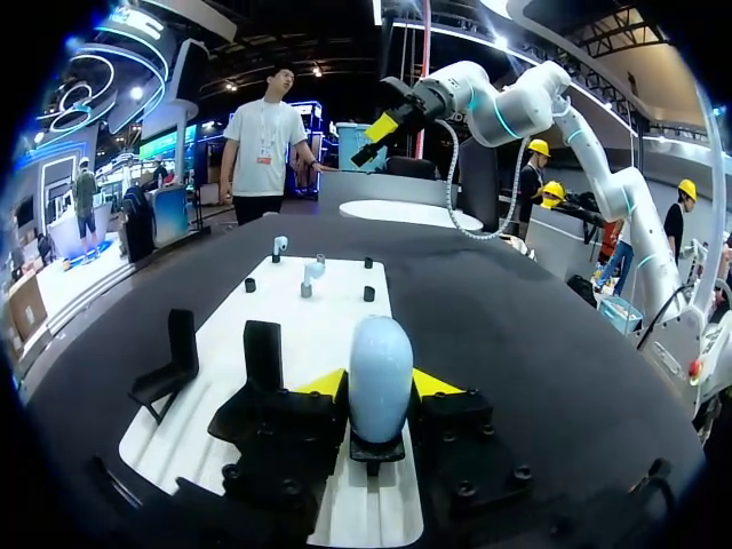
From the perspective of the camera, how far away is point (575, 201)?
4.918 ft

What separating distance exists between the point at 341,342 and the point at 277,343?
6.0 cm

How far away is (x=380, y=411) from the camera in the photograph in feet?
0.236

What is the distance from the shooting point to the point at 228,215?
397.8cm

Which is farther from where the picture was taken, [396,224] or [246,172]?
[246,172]

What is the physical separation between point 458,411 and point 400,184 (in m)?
1.345

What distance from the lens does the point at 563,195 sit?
1566 millimetres

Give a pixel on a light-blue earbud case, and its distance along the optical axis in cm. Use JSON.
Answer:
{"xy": [379, 370], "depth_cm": 7.3}

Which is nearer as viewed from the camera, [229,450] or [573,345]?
[229,450]

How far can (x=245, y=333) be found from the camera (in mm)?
107

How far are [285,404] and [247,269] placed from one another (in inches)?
10.05

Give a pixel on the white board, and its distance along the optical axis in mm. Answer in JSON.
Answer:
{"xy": [331, 313], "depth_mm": 197}

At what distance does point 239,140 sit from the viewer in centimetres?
91.6

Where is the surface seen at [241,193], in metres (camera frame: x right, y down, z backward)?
(-0.690, -0.441, -1.036)

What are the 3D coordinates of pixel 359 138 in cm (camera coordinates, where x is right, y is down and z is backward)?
(-10.1, -83.1, -124.4)

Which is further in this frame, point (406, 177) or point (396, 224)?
point (406, 177)

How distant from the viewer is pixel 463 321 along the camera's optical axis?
0.211 meters

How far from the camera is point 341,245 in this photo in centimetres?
40.6

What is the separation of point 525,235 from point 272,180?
2155 millimetres
